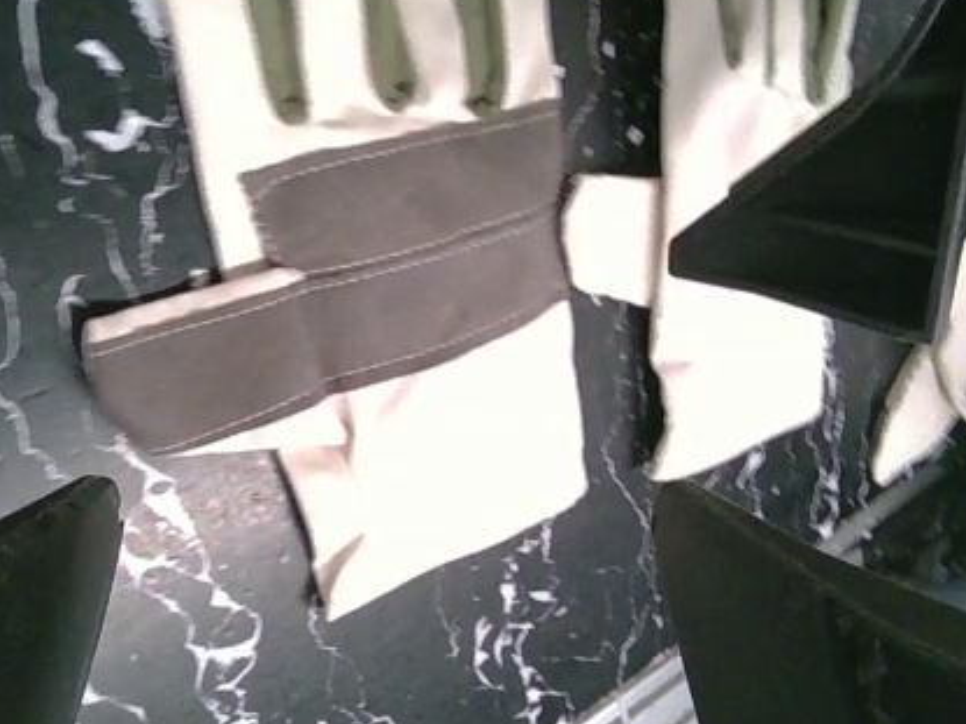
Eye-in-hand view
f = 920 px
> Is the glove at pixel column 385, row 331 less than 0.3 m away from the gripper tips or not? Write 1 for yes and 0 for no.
1
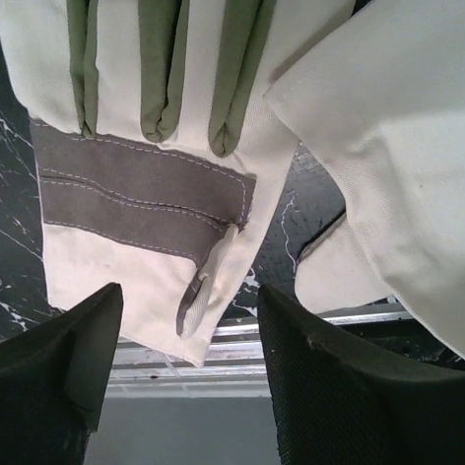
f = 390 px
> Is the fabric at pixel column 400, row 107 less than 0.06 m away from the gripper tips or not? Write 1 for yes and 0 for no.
0
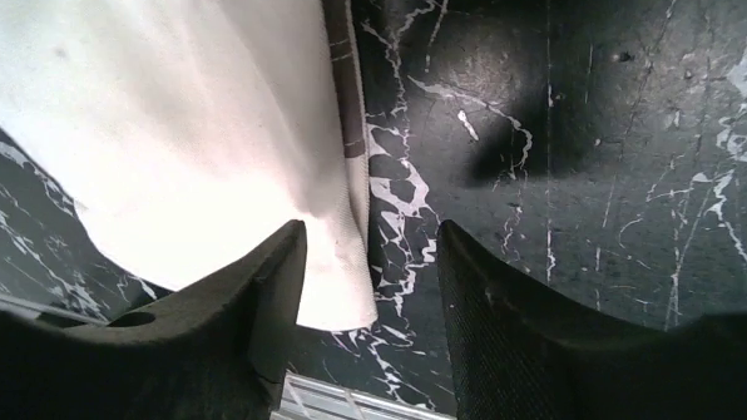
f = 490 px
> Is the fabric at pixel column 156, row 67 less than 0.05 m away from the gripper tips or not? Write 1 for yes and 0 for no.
0
